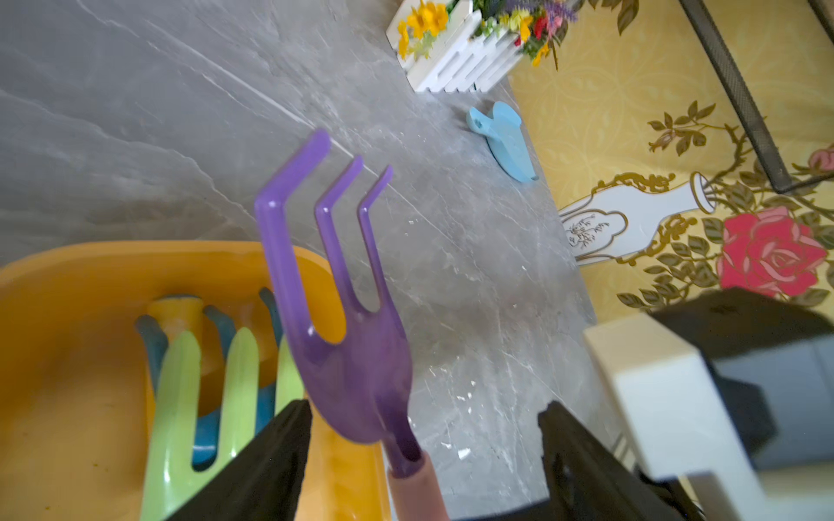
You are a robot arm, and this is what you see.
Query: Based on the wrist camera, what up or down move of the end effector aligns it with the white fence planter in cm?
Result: 12.5 up
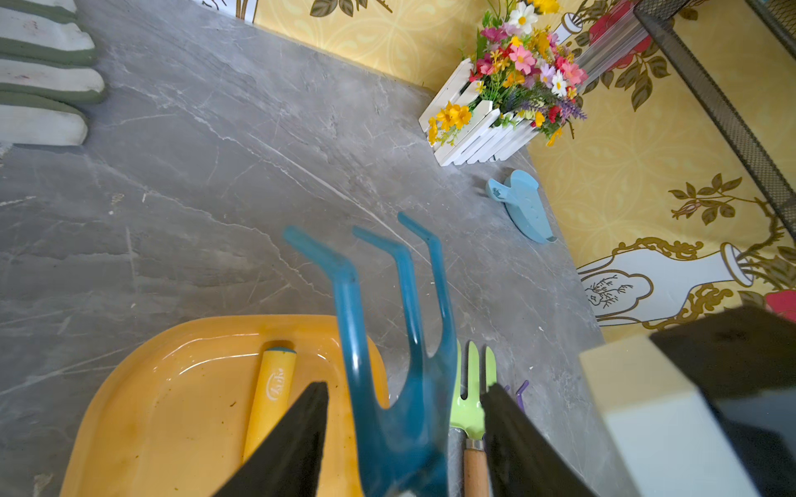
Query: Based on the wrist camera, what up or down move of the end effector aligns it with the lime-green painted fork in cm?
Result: 20.8 down
